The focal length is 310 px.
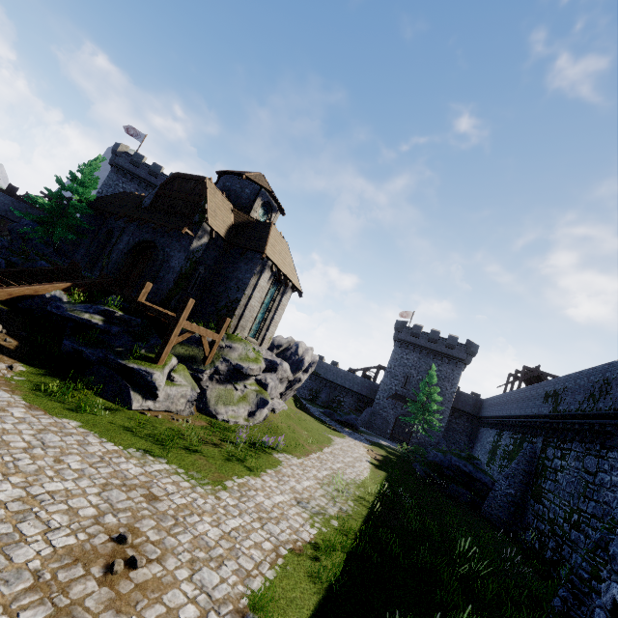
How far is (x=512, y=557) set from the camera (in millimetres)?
13516

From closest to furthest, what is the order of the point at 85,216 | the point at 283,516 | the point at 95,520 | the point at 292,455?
the point at 95,520
the point at 283,516
the point at 292,455
the point at 85,216

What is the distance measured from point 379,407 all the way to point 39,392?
41986mm

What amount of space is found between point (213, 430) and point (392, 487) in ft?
37.6

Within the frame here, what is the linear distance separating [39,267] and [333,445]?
68.1 ft

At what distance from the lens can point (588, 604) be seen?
896 centimetres

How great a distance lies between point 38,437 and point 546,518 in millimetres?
23123

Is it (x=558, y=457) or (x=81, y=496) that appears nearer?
(x=81, y=496)

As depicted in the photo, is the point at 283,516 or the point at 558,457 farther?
the point at 558,457

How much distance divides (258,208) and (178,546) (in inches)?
889

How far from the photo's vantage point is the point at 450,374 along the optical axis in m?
44.0

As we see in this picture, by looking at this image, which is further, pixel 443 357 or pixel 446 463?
pixel 443 357

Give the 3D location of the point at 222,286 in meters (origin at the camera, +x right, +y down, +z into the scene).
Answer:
(-5.85, -1.54, 20.91)

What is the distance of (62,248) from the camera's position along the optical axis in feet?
85.9

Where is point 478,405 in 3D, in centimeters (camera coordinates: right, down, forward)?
(2394, 1357, 4366)

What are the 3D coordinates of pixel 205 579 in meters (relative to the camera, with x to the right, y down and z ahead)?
(-1.87, 4.88, 5.57)

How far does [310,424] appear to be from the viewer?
25.7 metres

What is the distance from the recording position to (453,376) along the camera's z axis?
144ft

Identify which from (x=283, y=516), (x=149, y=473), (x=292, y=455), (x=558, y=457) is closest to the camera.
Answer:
(x=149, y=473)

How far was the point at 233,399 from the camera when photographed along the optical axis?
16891 millimetres

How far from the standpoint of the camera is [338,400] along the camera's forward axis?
5138 centimetres

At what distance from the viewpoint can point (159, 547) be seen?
5844 millimetres

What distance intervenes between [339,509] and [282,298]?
51.1ft
